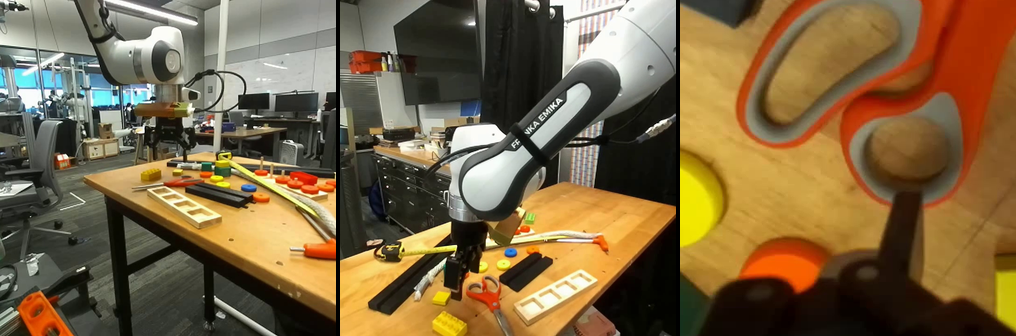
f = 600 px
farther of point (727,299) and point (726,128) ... point (726,128)
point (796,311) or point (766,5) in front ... point (796,311)
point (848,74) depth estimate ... 19.7 centimetres
